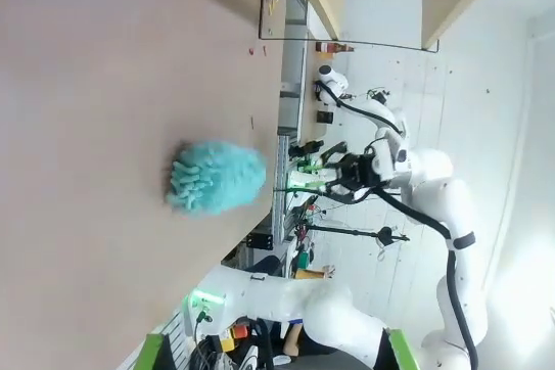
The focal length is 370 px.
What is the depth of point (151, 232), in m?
0.428
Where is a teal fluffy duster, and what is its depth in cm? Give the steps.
Location: (219, 177)
Edge pixels: (216, 142), (216, 214)
Size in the image = 214 - 142 = 72 px
Real size ~ 10.0 cm
Depth = focal length * real size / size in the image = 370 * 10.0 / 72 = 51.4 cm
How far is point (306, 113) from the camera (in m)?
1.776
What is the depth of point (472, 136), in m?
2.510
